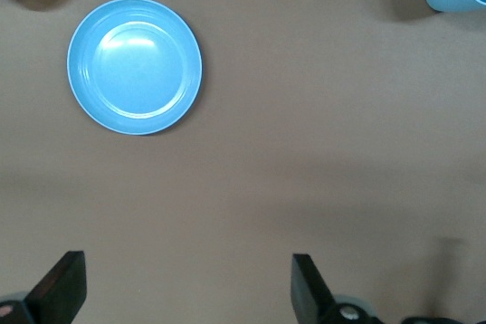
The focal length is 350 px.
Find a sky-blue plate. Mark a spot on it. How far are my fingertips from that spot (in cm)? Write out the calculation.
Where the fingertips would meet: pixel (191, 261), depth ≈ 16.4 cm
Sky-blue plate: pixel (135, 64), depth ≈ 53.0 cm
Forward = object depth - fingertip depth = 53.0 - 16.4 = 36.6 cm
Right of the fingertips ≈ -11.0 cm
Down from the fingertips ≈ -16.5 cm
Straight-line distance = sqrt(forward^2 + right^2 + down^2) = sqrt(36.6^2 + (-11.0)^2 + (-16.5)^2) = 41.6 cm
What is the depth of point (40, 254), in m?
0.588
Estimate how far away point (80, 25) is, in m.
0.506
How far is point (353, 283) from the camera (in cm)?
58.8
